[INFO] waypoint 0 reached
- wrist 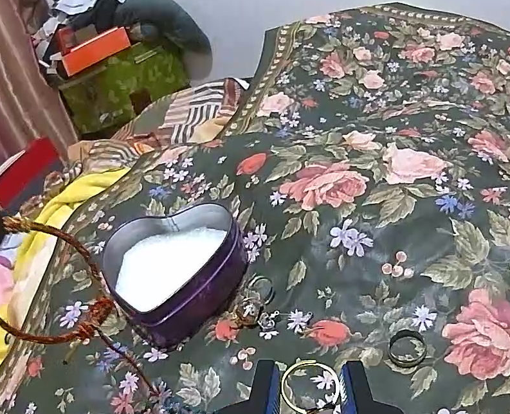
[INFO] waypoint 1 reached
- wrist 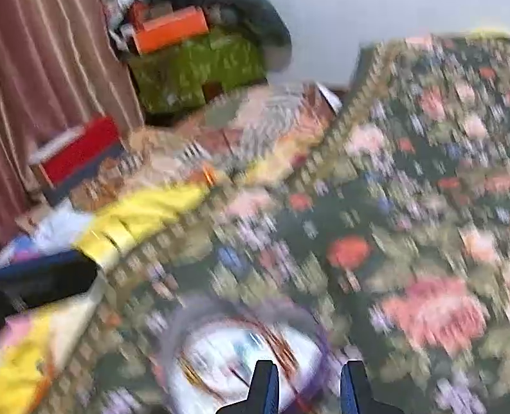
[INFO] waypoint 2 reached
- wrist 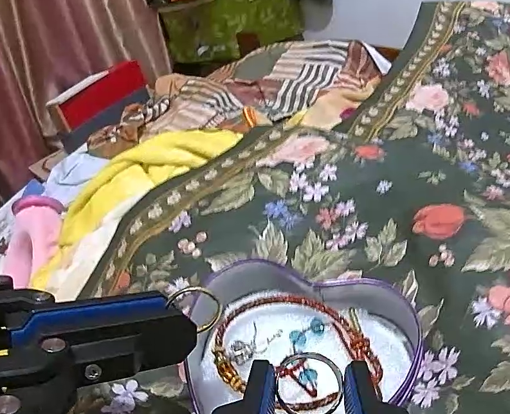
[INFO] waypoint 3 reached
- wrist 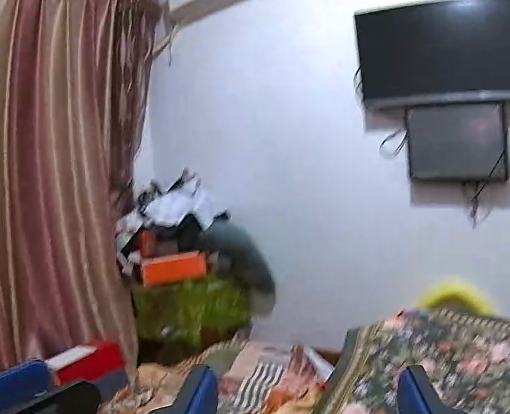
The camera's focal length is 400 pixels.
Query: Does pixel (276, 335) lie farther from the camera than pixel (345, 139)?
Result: yes
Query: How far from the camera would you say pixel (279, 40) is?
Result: about 182.8 centimeters
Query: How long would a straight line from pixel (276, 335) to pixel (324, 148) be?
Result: about 96.0 centimeters
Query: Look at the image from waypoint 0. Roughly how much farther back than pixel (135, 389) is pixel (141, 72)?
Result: about 137.3 centimeters
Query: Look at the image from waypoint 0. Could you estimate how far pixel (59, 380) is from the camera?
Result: about 21.7 centimeters
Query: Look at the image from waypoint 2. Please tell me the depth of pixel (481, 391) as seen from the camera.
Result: about 13.3 centimeters
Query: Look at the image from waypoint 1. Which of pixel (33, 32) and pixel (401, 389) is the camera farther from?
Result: pixel (33, 32)
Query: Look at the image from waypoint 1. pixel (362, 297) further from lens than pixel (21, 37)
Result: no
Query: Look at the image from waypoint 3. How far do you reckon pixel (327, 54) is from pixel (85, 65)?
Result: about 126.8 centimeters
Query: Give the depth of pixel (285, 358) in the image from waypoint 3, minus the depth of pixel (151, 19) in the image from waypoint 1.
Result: -26.6 centimeters
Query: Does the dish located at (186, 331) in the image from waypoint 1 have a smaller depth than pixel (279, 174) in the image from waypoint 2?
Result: yes
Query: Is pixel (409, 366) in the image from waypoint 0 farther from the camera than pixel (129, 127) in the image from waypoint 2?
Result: no
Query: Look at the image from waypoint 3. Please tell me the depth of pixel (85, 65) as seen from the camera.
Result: about 195.7 centimeters
